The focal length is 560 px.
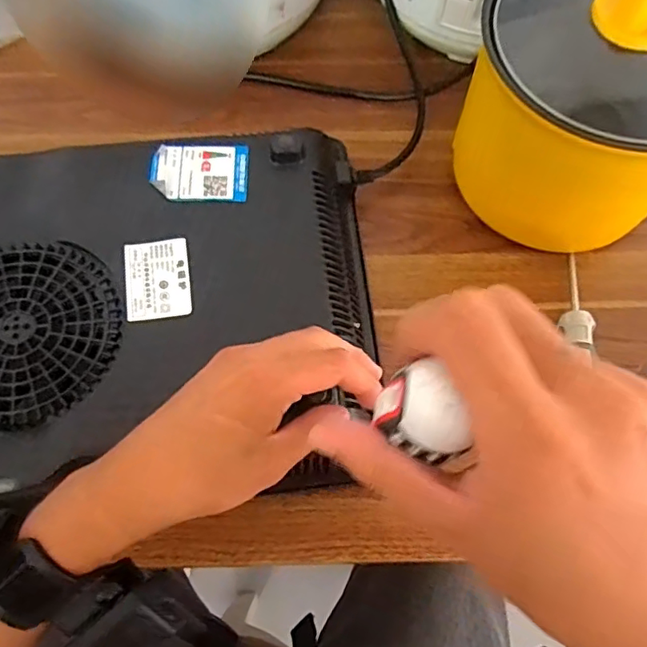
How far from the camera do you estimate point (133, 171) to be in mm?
399

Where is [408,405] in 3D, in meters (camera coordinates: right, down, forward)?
(0.026, 0.026, 0.171)

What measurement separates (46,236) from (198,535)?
0.22 meters

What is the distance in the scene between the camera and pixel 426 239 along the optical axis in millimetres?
448

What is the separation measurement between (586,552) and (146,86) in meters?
0.48

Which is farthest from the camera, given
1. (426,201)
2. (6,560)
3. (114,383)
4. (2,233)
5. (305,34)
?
(305,34)

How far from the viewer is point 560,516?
154 mm

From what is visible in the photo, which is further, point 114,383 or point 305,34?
point 305,34

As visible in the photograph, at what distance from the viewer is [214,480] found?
9.56 inches

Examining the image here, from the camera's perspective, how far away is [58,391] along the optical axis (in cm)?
33.2

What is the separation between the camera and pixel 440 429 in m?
0.17

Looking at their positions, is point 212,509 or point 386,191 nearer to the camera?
point 212,509

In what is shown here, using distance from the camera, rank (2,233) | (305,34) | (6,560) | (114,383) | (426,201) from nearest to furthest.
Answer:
1. (6,560)
2. (114,383)
3. (2,233)
4. (426,201)
5. (305,34)

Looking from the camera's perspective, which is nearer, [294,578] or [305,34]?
[305,34]

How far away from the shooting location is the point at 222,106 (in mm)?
491

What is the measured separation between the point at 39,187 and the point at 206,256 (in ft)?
0.43

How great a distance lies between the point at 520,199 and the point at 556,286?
2.87 inches

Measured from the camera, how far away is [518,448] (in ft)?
0.49

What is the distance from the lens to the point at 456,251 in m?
0.44

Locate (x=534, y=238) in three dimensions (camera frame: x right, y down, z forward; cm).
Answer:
(15.4, -5.9, 42.8)

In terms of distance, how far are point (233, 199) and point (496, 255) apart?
0.20m

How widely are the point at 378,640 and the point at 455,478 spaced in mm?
376

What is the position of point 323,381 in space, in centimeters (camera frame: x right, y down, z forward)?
(0.0, 3.0, 27.1)
